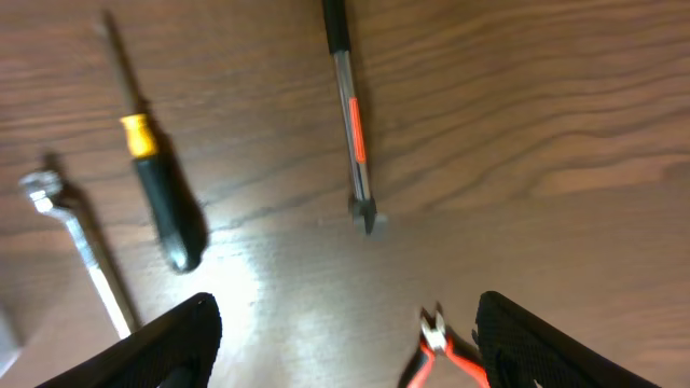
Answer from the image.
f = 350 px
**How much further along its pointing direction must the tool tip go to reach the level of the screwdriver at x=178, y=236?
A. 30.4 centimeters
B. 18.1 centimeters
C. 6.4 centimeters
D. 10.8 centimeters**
D

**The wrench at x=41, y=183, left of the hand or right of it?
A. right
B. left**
B

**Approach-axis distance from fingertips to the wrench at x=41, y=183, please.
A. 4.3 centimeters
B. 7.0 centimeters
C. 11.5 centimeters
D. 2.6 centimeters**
C

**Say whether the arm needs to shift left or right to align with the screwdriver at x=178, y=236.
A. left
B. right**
A

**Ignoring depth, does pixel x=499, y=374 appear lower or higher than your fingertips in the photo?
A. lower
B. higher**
A

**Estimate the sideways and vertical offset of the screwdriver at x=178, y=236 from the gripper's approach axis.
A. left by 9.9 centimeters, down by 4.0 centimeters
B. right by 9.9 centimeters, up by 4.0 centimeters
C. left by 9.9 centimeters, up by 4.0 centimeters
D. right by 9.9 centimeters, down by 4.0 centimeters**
A

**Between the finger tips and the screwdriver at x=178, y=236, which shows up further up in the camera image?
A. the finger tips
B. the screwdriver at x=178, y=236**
B

